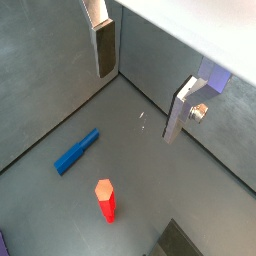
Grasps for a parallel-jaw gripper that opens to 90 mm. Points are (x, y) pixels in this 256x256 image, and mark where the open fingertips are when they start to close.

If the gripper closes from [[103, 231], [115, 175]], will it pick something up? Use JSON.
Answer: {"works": true}

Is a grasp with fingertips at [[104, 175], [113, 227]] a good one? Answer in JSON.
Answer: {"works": true}

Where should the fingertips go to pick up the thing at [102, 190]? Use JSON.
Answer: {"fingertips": [[90, 208], [120, 193]]}

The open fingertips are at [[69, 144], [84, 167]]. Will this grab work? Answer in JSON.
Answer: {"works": true}

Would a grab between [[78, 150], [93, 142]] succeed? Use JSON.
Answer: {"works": false, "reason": "too_narrow"}

